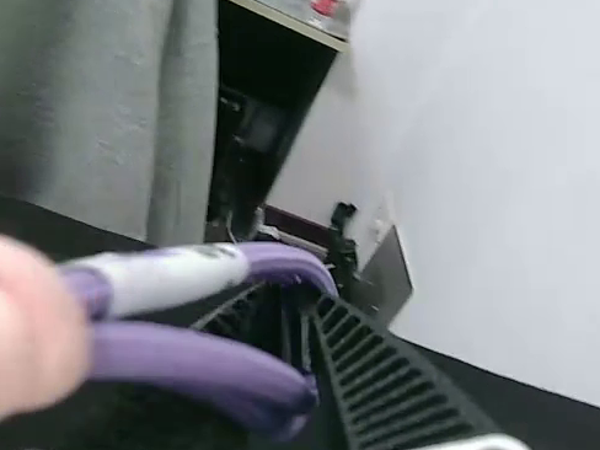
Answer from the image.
What's the distance from my viewpoint to the surface at (189, 430) in meters?
=> 0.087m
Depth-wise, the surface at (192, 9) or the surface at (579, 203): which comes first?
=> The surface at (192, 9)
Give me the range from the camera to the surface at (271, 51). Give it in meters.
=> 1.741m
how far is it the surface at (12, 143) to the surface at (192, 9)
Give it in meters.
=> 0.210m
Say the depth of the surface at (58, 112). Give it in meters.
=> 0.503m
What distance is the surface at (320, 128) from the camera at in meters?
=> 1.733m
